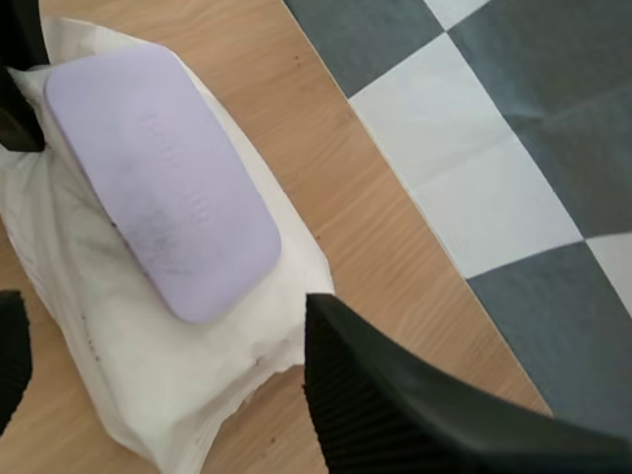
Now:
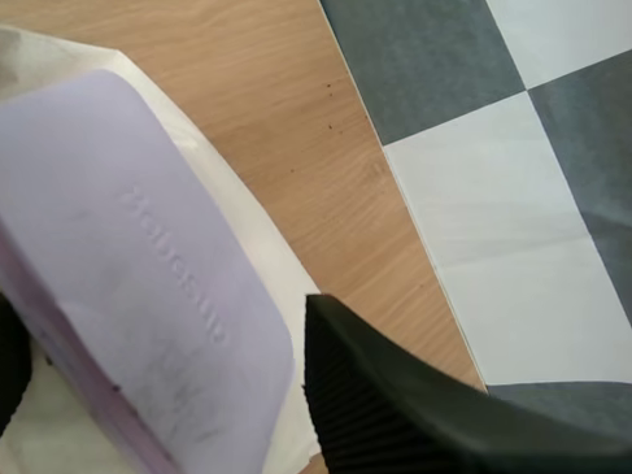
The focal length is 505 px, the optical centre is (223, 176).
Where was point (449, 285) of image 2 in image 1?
[421, 202]
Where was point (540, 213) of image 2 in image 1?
[475, 125]
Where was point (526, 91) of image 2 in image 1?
[445, 32]
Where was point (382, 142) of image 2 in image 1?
[346, 95]
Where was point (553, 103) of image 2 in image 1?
[466, 37]
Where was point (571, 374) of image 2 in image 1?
[525, 250]
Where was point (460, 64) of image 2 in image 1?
[393, 21]
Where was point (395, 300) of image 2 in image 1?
[377, 216]
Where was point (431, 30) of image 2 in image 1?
[367, 0]
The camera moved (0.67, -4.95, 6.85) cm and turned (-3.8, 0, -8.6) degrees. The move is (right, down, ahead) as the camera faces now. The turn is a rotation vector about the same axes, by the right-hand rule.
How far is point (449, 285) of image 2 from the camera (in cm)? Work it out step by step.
Match in image 1: (421, 202)
Lens distortion: small
Without the rotation = (421, 202) rotated by (3.8, 0, 8.6) degrees = (417, 198)
Parallax in y = 198 - 285 = -87 px
Pixels from centre = 198 - 176 = 22 px
Depth = (focal length * move down - pixels from centre * move ahead) / parallax = (505 * (-4.95) - 22 * 6.85) / (-87) = (-2499.75 - 150.7) / (-87) = -2650.45 / (-87) = 30.5 cm
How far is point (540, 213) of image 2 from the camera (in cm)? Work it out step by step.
Match in image 1: (475, 125)
Lens distortion: small
Without the rotation = (475, 125) rotated by (3.8, 0, 8.6) degrees = (484, 130)
Parallax in y = 130 - 213 = -83 px
Pixels from centre = 130 - 176 = -46 px
Depth = (focal length * move down - pixels from centre * move ahead) / parallax = (505 * (-4.95) - (-46) * 6.85) / (-83) = (-2499.75 - (-315.1)) / (-83) = -2184.65 / (-83) = 26.3 cm
